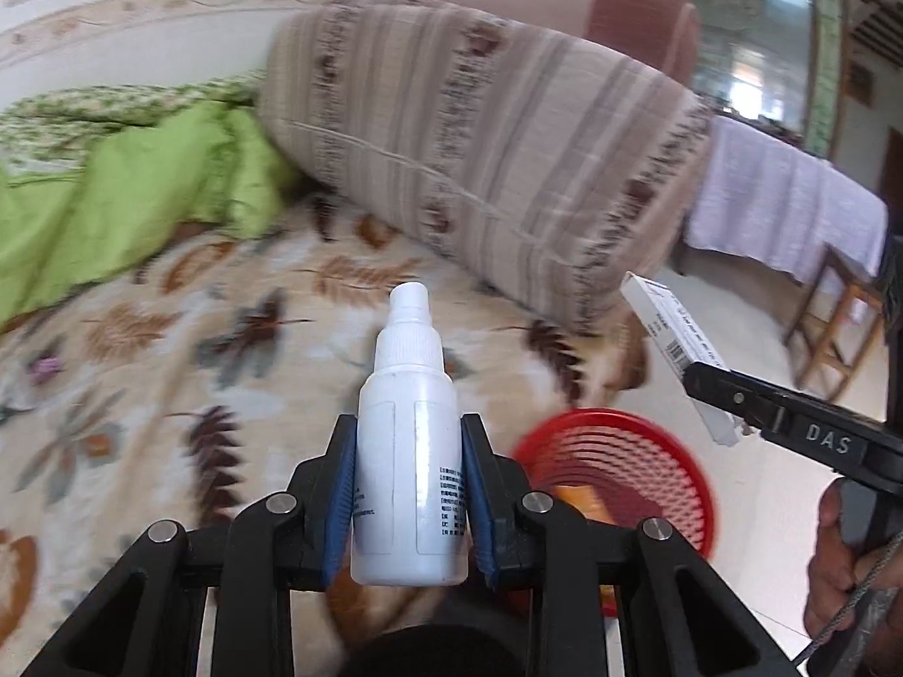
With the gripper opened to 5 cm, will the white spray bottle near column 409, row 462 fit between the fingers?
yes
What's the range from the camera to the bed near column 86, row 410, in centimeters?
33.0 cm
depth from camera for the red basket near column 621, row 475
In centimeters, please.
36.7 cm
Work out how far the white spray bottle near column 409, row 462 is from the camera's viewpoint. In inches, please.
3.7 in
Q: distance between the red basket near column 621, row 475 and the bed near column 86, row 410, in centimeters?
59.1 cm
